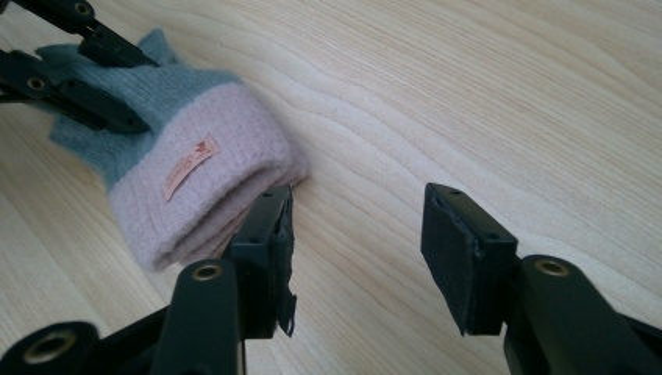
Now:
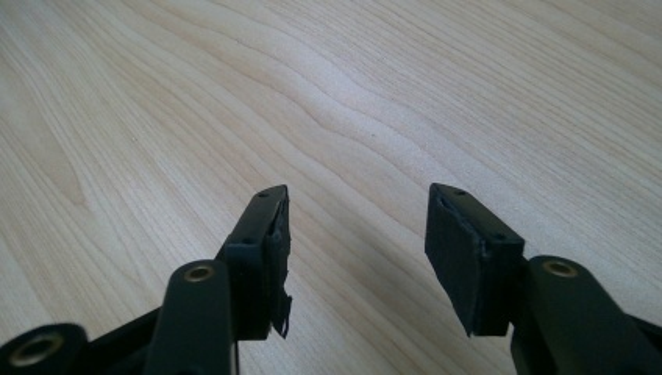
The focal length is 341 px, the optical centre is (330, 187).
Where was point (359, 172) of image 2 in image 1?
[326, 139]
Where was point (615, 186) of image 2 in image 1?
[526, 133]
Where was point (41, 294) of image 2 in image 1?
[60, 260]
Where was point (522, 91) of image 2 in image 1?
[452, 67]
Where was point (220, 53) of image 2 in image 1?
[206, 55]
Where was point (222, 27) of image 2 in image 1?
[206, 34]
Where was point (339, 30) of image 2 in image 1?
[304, 30]
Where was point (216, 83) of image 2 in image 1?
hidden
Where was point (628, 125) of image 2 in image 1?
[533, 88]
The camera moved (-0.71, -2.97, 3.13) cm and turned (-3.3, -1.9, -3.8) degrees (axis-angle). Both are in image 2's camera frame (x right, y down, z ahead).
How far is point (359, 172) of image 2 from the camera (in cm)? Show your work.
In image 1: (326, 139)
Lens distortion: small
With the camera's turn undone = (326, 139) rotated by (3.3, 1.9, 3.8) degrees = (341, 119)
Parallax in y = 119 - 172 = -53 px
Pixels from centre = 119 - 187 = -68 px
Depth = (focal length * move down - pixels from centre * move ahead) / parallax = (341 * (-2.97) - (-68) * 3.13) / (-53) = (-1012.77 - (-212.84)) / (-53) = -799.93 / (-53) = 15.1 cm
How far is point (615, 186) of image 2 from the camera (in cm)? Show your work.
In image 1: (526, 133)
Lens distortion: small
With the camera's turn undone = (526, 133) rotated by (3.3, 1.9, 3.8) degrees = (547, 125)
Parallax in x = 547 - 615 = -68 px
Pixels from centre = 547 - 330 = 217 px
Depth = (focal length * move right - pixels from centre * move ahead) / parallax = (341 * (-0.71) - 217 * 3.13) / (-68) = (-242.11 - 679.21) / (-68) = -921.32 / (-68) = 13.5 cm
